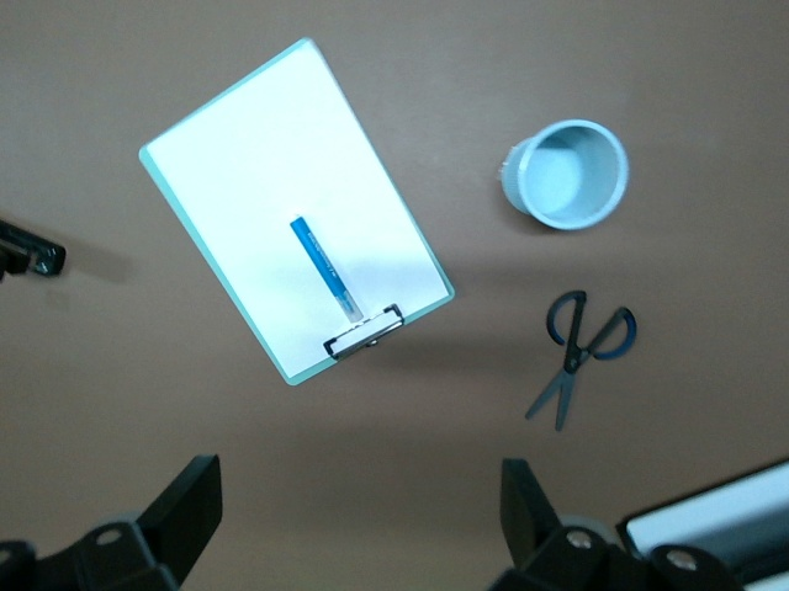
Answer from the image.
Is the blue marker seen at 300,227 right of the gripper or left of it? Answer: Left, judging by the image.
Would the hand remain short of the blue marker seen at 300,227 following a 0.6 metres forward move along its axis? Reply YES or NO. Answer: NO
